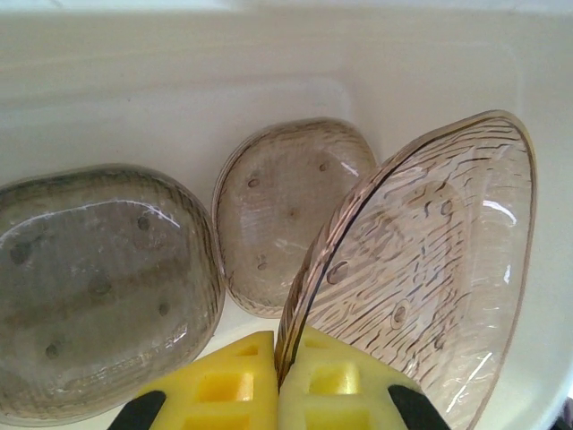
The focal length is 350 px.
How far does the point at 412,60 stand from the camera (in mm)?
317

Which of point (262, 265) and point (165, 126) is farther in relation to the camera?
point (262, 265)

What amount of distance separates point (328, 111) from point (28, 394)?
0.921 feet

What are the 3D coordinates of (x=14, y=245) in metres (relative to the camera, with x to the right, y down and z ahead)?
(-0.144, 0.016, 0.187)

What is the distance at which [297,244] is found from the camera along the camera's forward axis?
11.90 inches

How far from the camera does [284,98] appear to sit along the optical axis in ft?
0.862

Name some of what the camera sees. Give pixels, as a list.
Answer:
- held plate [431,269]

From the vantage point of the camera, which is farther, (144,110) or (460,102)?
(460,102)

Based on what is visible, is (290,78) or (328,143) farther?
(328,143)

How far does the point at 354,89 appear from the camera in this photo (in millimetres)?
292

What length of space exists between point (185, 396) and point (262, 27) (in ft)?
0.789

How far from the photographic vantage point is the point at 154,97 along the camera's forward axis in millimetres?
217

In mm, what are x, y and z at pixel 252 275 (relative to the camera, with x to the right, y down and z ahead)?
(-24, 48, 284)

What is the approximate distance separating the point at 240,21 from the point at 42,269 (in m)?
0.196

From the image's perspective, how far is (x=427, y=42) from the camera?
321mm

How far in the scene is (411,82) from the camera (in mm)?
324

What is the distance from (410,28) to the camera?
1.004 feet

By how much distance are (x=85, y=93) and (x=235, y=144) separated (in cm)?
9.7
